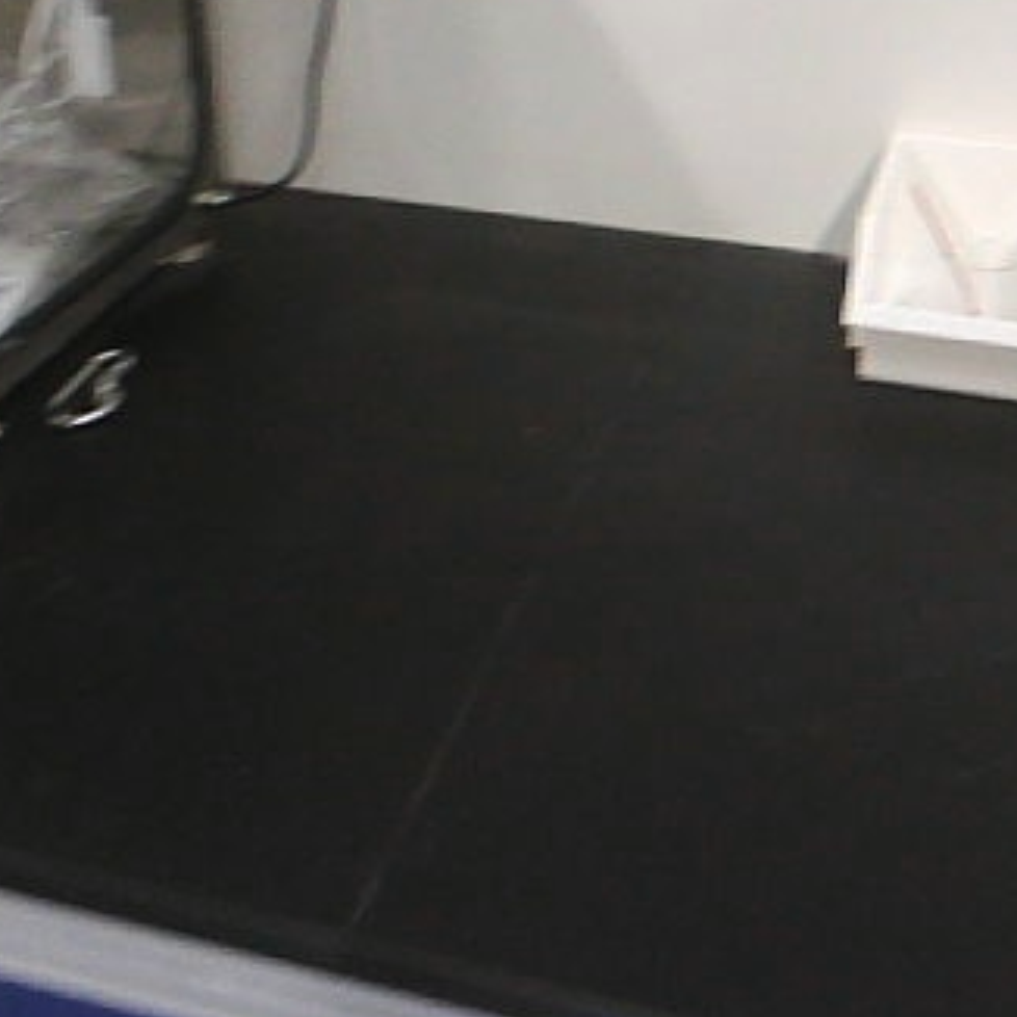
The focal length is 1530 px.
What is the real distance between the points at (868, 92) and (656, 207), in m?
0.208
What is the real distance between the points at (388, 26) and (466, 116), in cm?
10.0
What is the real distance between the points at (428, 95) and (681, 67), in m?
0.224
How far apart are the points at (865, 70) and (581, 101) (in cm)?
23.9
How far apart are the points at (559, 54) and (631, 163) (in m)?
0.109
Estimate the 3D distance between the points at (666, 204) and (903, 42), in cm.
24.3
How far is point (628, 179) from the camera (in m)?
1.302
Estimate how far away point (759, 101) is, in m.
1.240
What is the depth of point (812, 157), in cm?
124.8
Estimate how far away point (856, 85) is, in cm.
121.2
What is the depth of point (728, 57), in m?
1.234
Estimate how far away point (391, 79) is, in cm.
132.3
